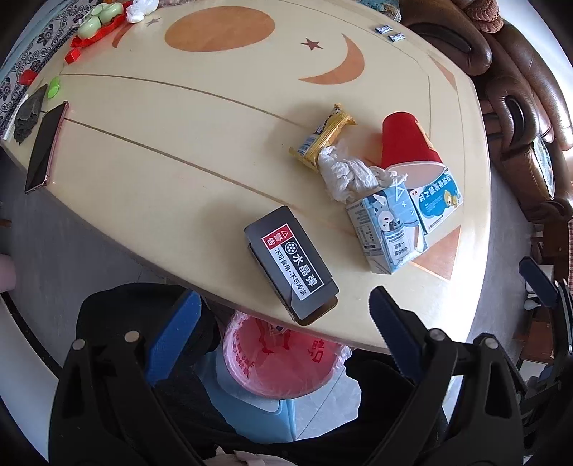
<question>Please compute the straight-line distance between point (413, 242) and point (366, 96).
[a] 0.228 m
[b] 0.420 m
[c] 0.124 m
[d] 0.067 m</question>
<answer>a</answer>
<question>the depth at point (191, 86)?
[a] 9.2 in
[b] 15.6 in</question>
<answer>a</answer>
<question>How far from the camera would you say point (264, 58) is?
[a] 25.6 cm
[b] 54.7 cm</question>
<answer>a</answer>
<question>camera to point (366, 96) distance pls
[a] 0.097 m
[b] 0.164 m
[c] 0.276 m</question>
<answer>c</answer>
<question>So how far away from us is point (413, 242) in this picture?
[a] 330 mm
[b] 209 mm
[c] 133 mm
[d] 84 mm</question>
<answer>b</answer>
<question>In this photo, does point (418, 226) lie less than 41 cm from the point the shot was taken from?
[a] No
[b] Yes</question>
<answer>b</answer>
